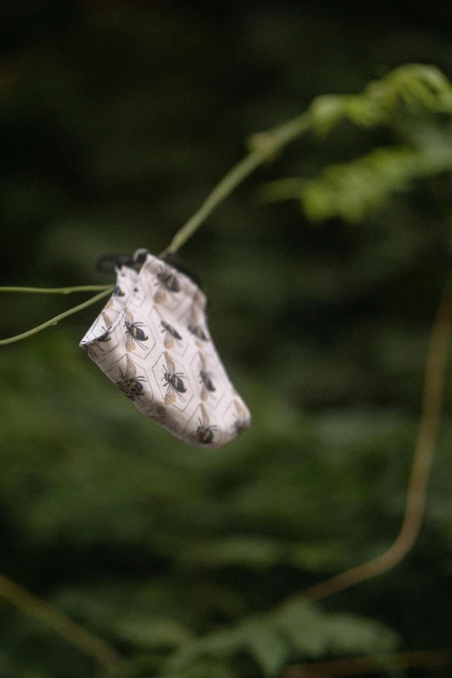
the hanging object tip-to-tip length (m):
0.120
